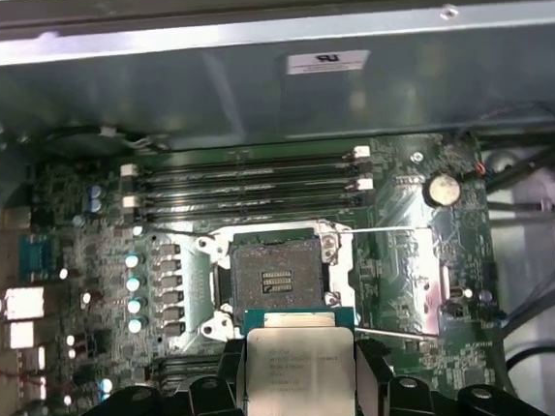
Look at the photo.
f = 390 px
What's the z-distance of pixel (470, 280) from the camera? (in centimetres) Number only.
25.0

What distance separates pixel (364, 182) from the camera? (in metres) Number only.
0.237

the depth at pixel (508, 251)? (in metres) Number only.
0.264

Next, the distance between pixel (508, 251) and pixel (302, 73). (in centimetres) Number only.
20.3

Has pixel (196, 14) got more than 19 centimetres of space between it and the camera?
No.

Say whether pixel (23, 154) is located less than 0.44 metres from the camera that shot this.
Yes.

